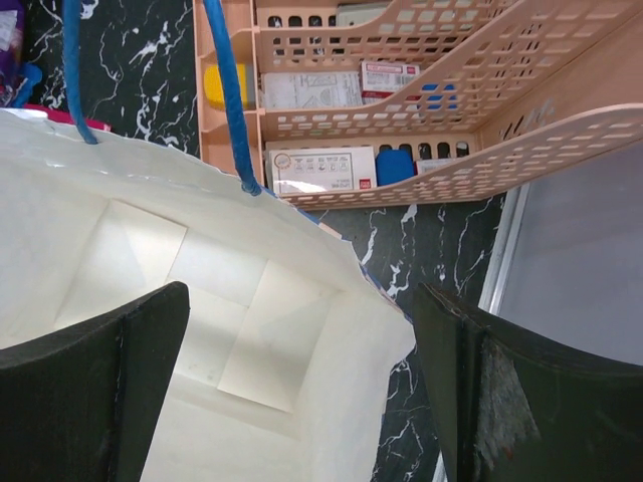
Q1. I want to know the distance between the gripper fingertips and the peach organizer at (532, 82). No need to be exact. Say it as you would aloud.
A1. thirty-two centimetres

Q2. State whether the paper bag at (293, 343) appears left or right of the gripper.
A2. left

Q3. The paper bag: how far in front of the fingers, along the direction the hand points? No need to be exact. Say it as you would aloud.
A3. eleven centimetres

